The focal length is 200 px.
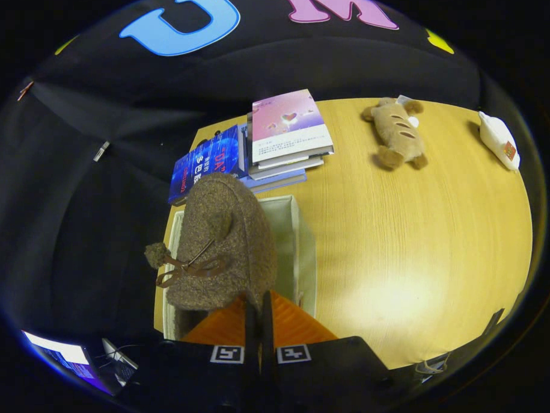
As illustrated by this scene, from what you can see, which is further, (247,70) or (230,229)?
(247,70)

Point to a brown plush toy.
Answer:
[398,138]

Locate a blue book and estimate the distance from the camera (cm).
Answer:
(207, 162), 48.6 cm

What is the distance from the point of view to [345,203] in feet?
1.255

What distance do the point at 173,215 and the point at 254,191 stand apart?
0.283 meters

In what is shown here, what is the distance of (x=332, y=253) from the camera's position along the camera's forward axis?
0.351 meters

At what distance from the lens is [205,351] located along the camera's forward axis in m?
0.055

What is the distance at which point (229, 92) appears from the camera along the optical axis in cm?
55.8

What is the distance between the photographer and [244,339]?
74mm

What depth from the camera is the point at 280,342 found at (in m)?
0.071

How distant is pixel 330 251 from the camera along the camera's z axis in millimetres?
353

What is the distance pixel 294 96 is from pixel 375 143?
24.6 cm

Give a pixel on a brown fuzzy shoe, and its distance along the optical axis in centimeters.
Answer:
(225, 244), 13.9 centimeters

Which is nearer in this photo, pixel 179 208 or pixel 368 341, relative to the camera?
pixel 368 341

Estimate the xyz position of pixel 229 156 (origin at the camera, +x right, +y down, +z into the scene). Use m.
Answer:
(-0.106, -0.137, 0.448)

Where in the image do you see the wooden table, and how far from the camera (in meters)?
[412, 244], 0.300 meters

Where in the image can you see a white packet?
[499,141]

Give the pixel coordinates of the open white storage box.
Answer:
(300, 244)

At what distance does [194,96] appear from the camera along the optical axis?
56.8 centimetres

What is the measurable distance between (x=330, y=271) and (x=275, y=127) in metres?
0.354

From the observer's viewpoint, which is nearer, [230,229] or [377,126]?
[230,229]

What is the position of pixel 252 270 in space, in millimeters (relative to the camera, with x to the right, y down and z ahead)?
(-15, 50, 130)

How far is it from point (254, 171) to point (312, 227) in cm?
18.0
